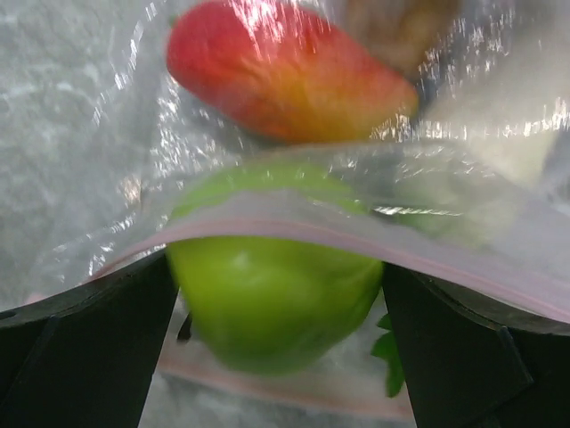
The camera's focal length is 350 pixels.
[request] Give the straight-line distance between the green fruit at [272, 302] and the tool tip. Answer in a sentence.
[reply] From the end effector fingertips to the green fruit at [272, 302] it is 4.1 centimetres.
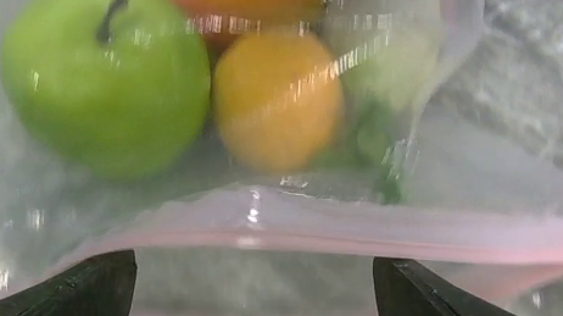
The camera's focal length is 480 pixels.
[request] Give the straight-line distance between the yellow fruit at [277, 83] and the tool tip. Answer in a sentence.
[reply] From the end effector fingertips to the yellow fruit at [277, 83] it is 9.2 centimetres.
